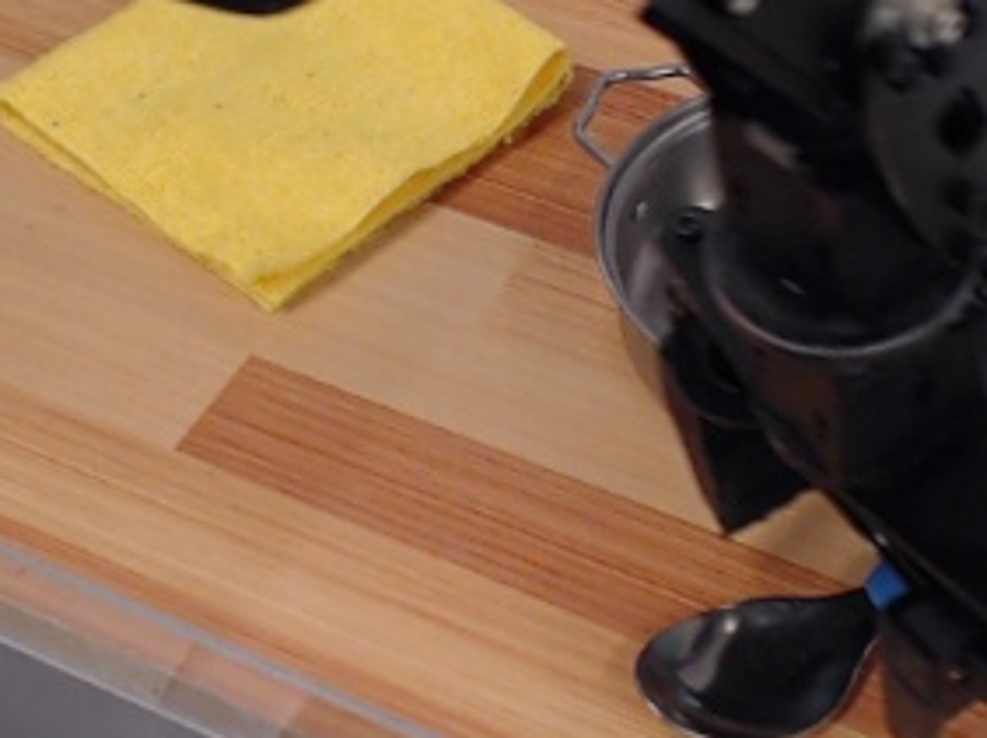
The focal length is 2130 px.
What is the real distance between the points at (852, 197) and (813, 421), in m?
0.063
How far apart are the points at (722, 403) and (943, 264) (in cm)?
9.3
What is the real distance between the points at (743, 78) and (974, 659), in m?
0.111
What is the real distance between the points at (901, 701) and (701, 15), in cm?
17.8
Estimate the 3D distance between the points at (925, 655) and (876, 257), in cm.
8.0
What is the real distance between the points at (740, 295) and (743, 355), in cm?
4.9
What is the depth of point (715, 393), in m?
0.377
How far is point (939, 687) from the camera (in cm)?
34.3
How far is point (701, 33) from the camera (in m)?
0.226
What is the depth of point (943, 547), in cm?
33.2
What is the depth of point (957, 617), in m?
0.340
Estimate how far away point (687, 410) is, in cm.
38.5
